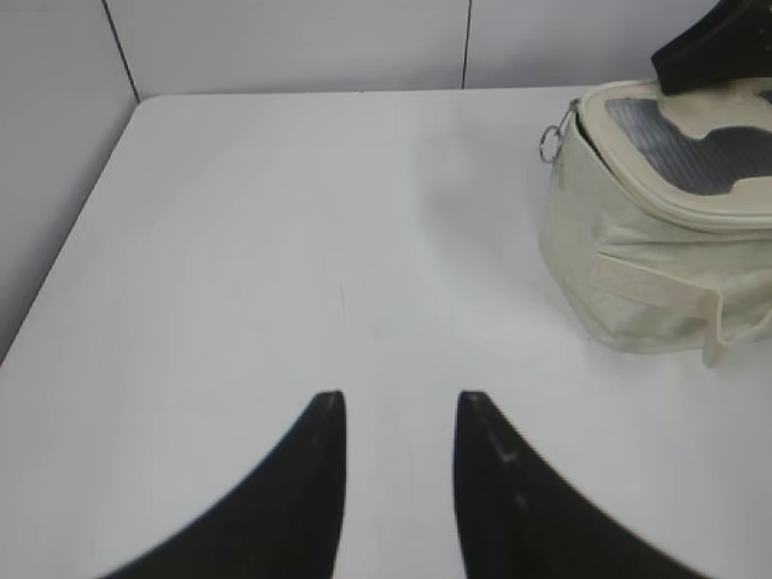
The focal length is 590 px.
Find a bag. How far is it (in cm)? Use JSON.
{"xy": [658, 229], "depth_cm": 37.1}
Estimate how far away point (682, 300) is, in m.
0.401
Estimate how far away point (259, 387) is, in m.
0.424
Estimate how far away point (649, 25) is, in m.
0.719
